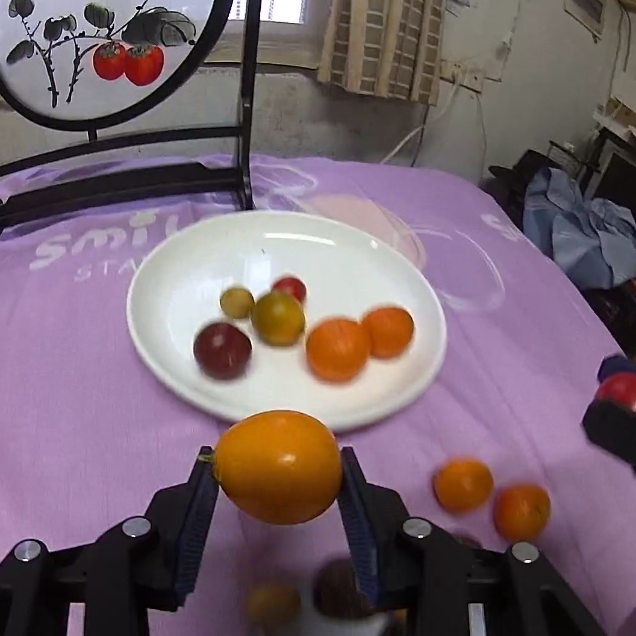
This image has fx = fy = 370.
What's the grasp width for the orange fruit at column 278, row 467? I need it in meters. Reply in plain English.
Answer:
The orange fruit at column 278, row 467 is approximately 0.037 m in width.
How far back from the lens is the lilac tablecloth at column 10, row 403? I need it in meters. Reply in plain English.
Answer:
The lilac tablecloth at column 10, row 403 appears at a camera distance of 0.228 m.
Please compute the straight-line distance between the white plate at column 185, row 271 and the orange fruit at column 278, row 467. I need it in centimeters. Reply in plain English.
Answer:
Going straight from the white plate at column 185, row 271 to the orange fruit at column 278, row 467 covers 26.3 cm.
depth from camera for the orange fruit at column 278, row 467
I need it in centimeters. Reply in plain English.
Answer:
The orange fruit at column 278, row 467 lies at roughly 9.6 cm from the camera.
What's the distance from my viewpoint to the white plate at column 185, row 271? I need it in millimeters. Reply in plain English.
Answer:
Looking through the camera, the white plate at column 185, row 271 is about 319 mm away.
